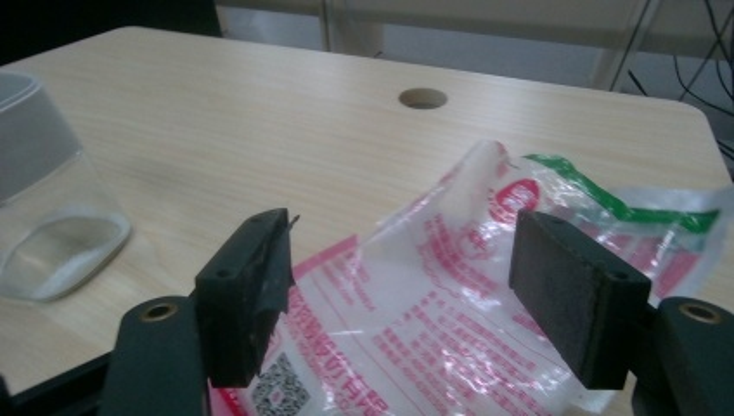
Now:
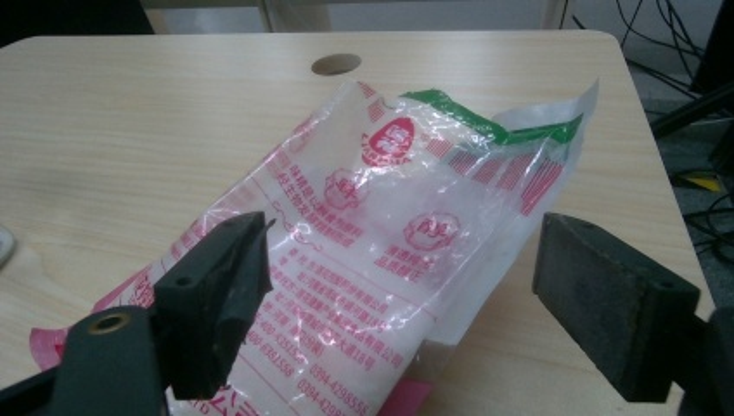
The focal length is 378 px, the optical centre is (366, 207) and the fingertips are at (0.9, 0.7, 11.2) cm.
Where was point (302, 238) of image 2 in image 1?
[439, 282]
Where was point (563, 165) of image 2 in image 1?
[699, 255]
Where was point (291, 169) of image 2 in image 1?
[435, 216]
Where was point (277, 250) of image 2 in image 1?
[417, 290]
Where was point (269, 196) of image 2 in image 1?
[415, 240]
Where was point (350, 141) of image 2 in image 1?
[479, 194]
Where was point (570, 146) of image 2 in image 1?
[706, 239]
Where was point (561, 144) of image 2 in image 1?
[692, 234]
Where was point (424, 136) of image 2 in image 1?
[549, 200]
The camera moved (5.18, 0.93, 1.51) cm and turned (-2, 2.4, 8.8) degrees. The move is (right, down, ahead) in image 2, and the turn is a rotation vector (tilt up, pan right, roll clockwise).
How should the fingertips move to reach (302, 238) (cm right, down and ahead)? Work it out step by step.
In image 1: (439, 282)
Lens distortion: small
With the camera's turn undone = (439, 282) rotated by (2, -2.4, -8.8) degrees = (432, 257)
Parallax in x = 432 − 302 = 130 px
Pixels from centre = 432 − 366 = 66 px
Depth = (focal length × move right − pixels from centre × move ahead) ÷ parallax = (378 × 5.18 − 66 × 1.51) ÷ 130 = (1958.04 − 99.66) ÷ 130 = 1858.38 ÷ 130 = 14.3 cm
Right of the camera = (x − centre x) × depth ÷ focal length = (302 − 366) × 14.3 ÷ 378 = -2.4 cm
Down from the camera = (y − centre y) × depth ÷ focal length = (238 − 207) × 14.3 ÷ 378 = 1.2 cm
From the fingertips = (right, down, depth) − fingertips = (-2.4, 1.2, 14.3) − (0.9, 0.7, 11.2) = (-3.3, 0.5, 3.1) cm
If I closed now, would that point be between the fingertips? no
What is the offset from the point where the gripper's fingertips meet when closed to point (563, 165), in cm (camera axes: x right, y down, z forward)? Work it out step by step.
In image 1: (699, 255)
Lens distortion: small
With the camera's turn undone = (699, 255) rotated by (2, -2.4, -8.8) degrees = (674, 192)
Parallax in x = 674 − 563 = 111 px
Pixels from centre = 674 − 366 = 308 px
Depth = (focal length × move right − pixels from centre × move ahead) ÷ parallax = (378 × 5.18 − 308 × 1.51) ÷ 111 = (1958.04 − 465.08) ÷ 111 = 1492.96 ÷ 111 = 13.5 cm
Right of the camera = (x − centre x) × depth ÷ focal length = (563 − 366) × 13.5 ÷ 378 = 7.0 cm
Down from the camera = (y − centre y) × depth ÷ focal length = (165 − 207) × 13.5 ÷ 378 = -1.5 cm
From the fingertips = (right, down, depth) − fingertips = (7.0, -1.5, 13.5) − (0.9, 0.7, 11.2) = (6.1, -2.2, 2.3) cm
If I closed now, would that point be between the fingertips? no
